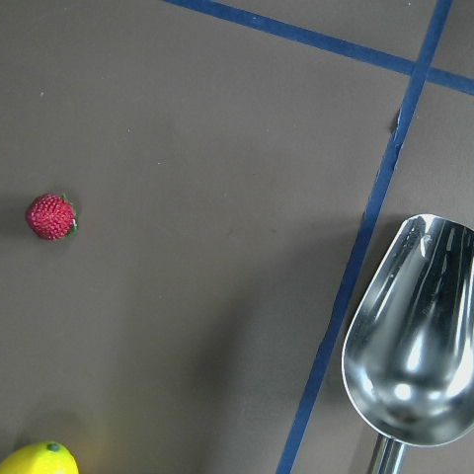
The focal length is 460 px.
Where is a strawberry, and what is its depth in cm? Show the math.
Pixel: (50, 216)
Edge pixels: (40, 195), (61, 237)
Apparent size = √((61 − 40)² + (237 − 195)²) = 47 px
Physical size ≈ 3.2 cm
Distance = focal length × physical size / apparent size = 460 × 3.2 / 47 = 31.3 cm
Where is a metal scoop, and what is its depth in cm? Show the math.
Pixel: (422, 350)
Edge pixels: (413, 444), (432, 216)
Apparent size = √((432 − 413)² + (444 − 216)²) = 229 px
Physical size ≈ 14.6 cm
Distance = focal length × physical size / apparent size = 460 × 14.6 / 229 = 29.3 cm
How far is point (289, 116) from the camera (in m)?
0.323
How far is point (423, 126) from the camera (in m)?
0.316
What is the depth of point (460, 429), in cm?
28.0
